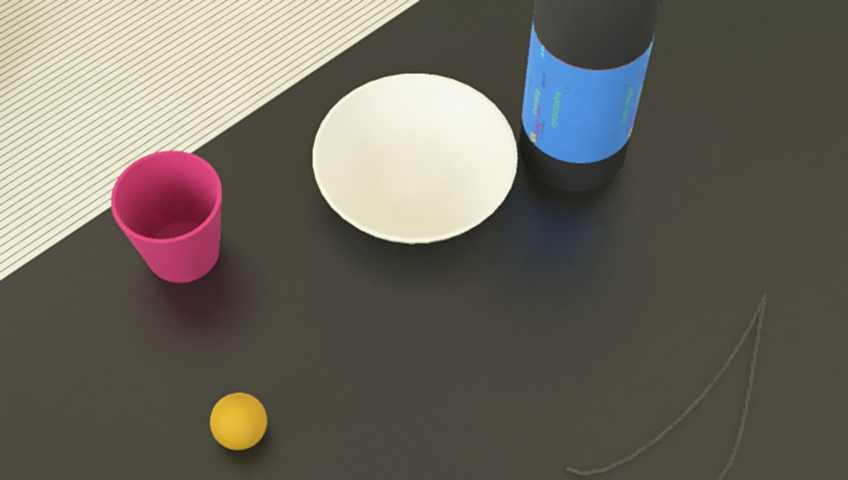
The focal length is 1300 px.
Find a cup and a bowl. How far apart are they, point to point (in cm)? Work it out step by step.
Cup: pixel (171, 211), depth ~ 101.8 cm
Bowl: pixel (414, 158), depth ~ 106.0 cm
Offset across the image ~ 19.4 cm
Depth offset = 106.0 - 101.8 = 4.2 cm
Straight-line distance = sqrt(offset across the image**2 + depth offset**2) = sqrt(19.4**2 + 4.2**2) = 19.8 cm
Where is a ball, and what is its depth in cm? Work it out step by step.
Position in the image: (238, 421)
Edges: (218, 441), (258, 401)
Size in the image = sqrt((258 - 218)**2 + (441 - 401)**2) = 57 px
Actual size ~ 3.9 cm
Depth = focal length * actual size / size in the image = 1300 * 3.9 / 57 = 88.9 cm
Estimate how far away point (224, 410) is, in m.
0.908
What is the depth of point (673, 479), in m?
0.923
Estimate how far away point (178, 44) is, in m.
2.203
